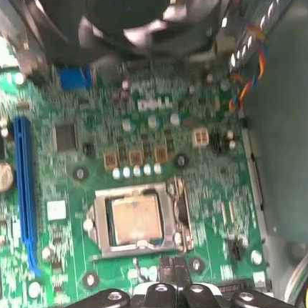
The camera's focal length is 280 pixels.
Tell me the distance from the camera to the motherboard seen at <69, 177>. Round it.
21 centimetres

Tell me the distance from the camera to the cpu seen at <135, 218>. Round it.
20 centimetres

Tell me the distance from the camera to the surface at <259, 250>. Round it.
20 centimetres

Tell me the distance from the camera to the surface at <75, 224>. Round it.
20 centimetres

